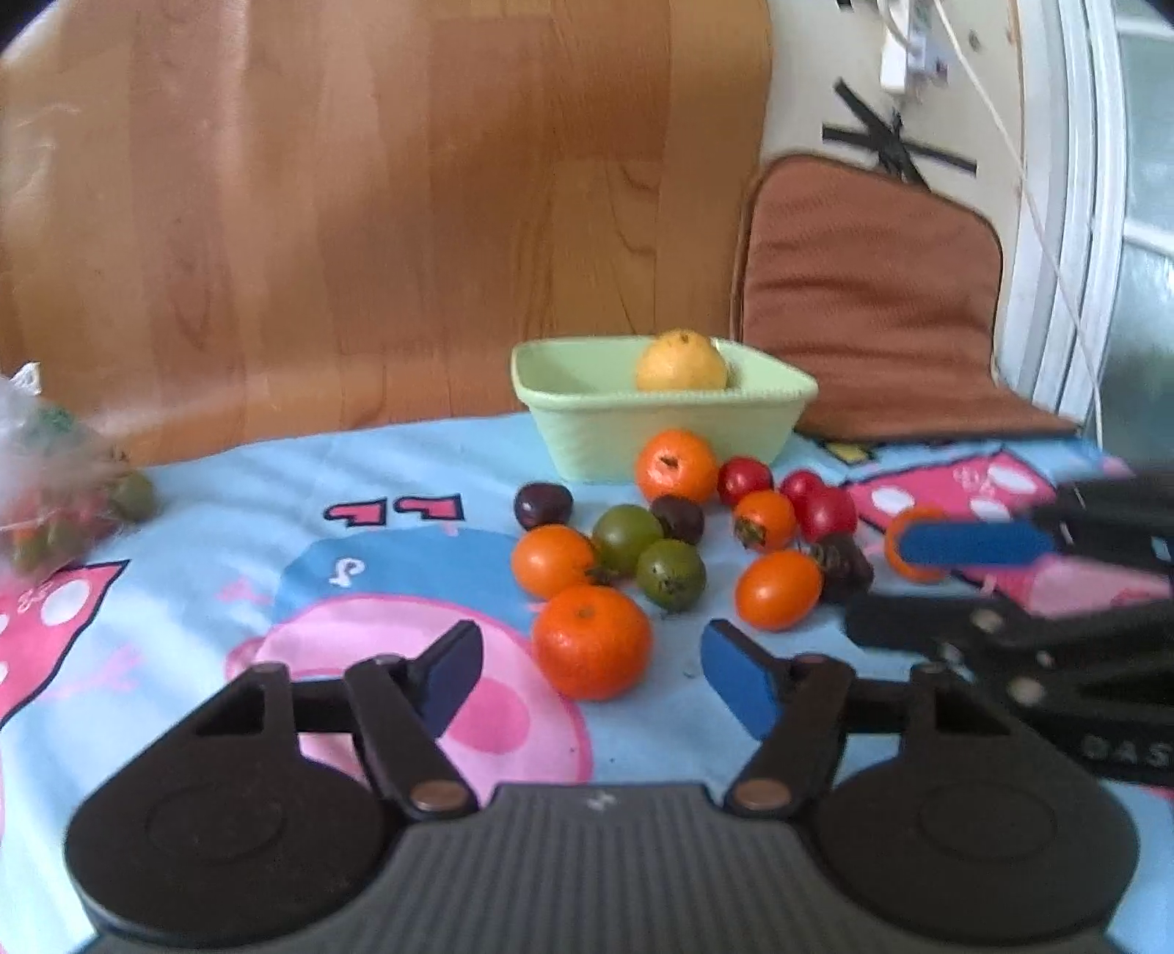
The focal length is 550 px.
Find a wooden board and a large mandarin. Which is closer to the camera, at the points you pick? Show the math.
Wooden board: at (382, 221), depth ≈ 34.5 cm
Large mandarin: at (591, 641), depth ≈ 16.1 cm
Depths: 16.1 < 34.5
Answer: large mandarin
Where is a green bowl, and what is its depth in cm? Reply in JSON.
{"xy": [594, 428], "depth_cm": 27.1}
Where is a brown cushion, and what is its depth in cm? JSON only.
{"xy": [874, 294], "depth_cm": 45.3}
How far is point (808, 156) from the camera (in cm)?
38.5
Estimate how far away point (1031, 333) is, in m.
0.505
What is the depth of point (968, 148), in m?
0.407
